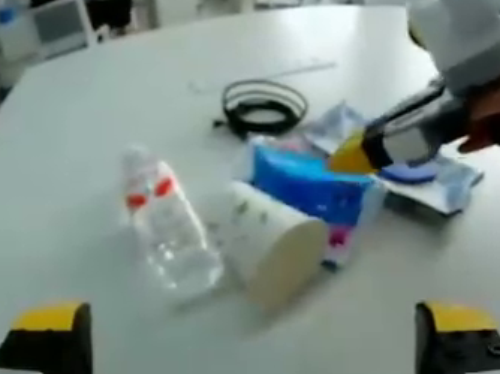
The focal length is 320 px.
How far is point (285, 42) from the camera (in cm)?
72.8
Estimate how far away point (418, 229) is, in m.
0.266
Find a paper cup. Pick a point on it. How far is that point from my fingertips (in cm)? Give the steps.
Where the fingertips would meet: at (244, 295), depth: about 12.4 cm
Paper cup: at (273, 244), depth: about 19.6 cm
Forward = object depth - fingertip depth = 19.6 - 12.4 = 7.2 cm
Right of the fingertips: about 1.7 cm
Down from the fingertips: about -0.6 cm
Distance = sqrt(forward^2 + right^2 + down^2) = sqrt(7.2^2 + 1.7^2 + (-0.6)^2) = 7.4 cm
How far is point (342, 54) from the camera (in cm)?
65.1
